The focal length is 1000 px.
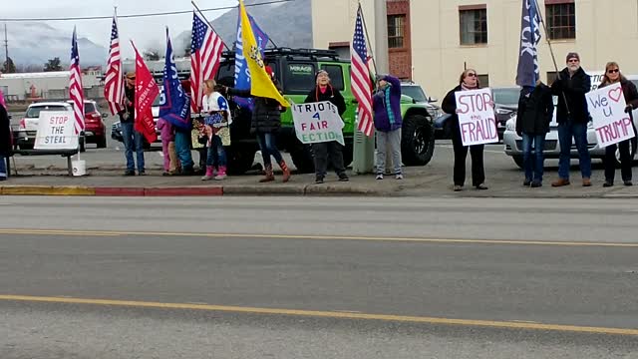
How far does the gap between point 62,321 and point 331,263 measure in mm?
2831

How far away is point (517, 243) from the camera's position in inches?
402

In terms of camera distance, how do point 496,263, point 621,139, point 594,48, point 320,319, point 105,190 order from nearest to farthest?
point 320,319, point 496,263, point 621,139, point 105,190, point 594,48

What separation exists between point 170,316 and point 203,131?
1118 cm

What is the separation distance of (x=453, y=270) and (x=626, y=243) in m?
2.28

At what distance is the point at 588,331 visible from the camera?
6453 mm

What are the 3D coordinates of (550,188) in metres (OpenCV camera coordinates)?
(3.66, 0.15, 15.77)

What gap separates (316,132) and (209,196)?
2.16m

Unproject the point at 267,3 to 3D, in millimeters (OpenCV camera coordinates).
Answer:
(-3136, -10748, 61031)

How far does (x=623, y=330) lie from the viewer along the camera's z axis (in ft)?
21.1

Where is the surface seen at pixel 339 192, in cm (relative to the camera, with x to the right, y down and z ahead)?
(34, 22, 1655)

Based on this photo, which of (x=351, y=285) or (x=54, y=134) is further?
(x=54, y=134)

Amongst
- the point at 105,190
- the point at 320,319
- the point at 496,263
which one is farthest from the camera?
the point at 105,190

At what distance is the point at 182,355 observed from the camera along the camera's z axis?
20.4 feet

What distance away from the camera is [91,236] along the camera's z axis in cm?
1162

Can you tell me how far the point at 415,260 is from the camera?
30.4ft

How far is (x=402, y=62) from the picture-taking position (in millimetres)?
54031

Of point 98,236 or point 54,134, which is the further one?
point 54,134

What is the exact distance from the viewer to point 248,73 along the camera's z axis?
1789cm

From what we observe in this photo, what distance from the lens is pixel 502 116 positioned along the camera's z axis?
2888 cm

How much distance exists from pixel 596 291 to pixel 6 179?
1592cm

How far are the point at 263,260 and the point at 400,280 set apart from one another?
1.69m

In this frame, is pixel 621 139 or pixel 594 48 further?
pixel 594 48
